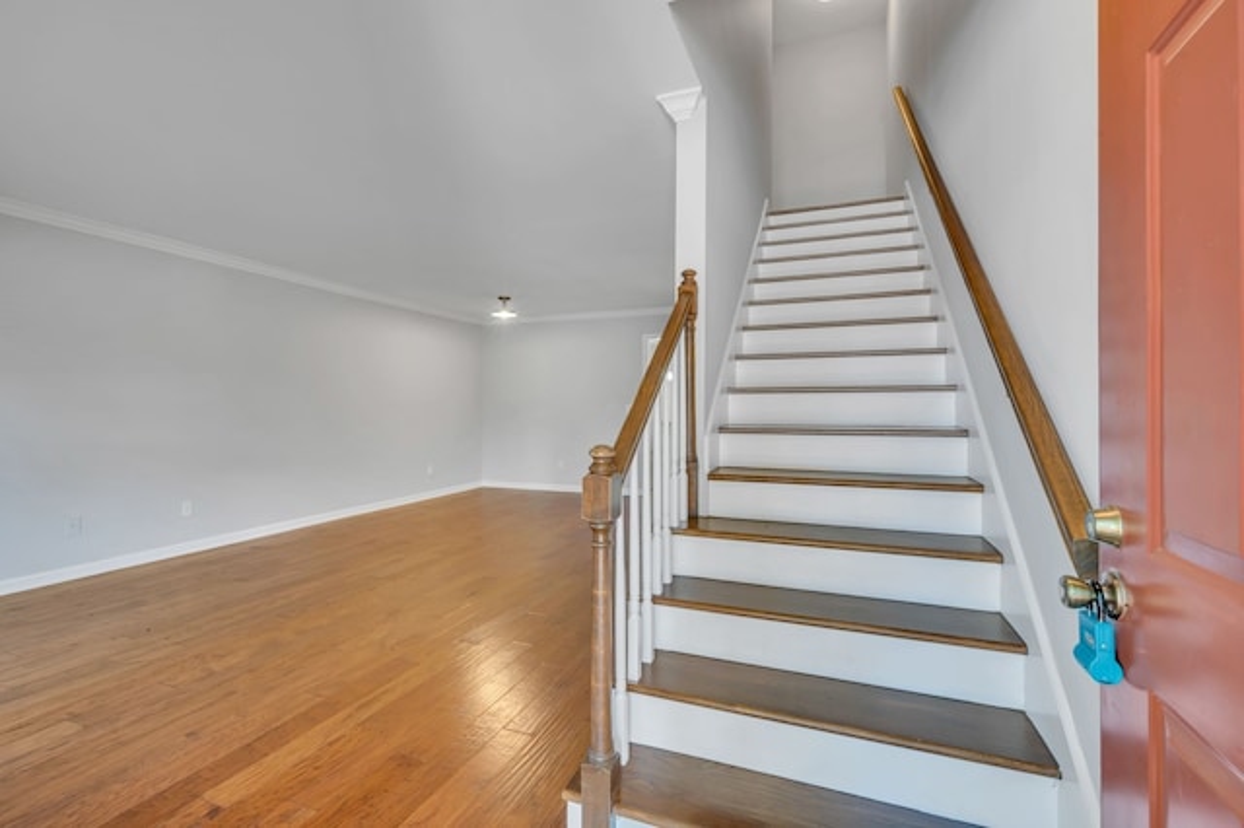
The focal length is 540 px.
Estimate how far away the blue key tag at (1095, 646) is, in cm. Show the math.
Edges: (1089, 608), (1102, 684)
Real size ≈ 9.7 cm
Size in the image = √((1102 - 1089)² + (684 - 608)²) = 77 px
Distance from the camera = focal length · real size / size in the image = 540 · 9.7 / 77 = 68.0 cm
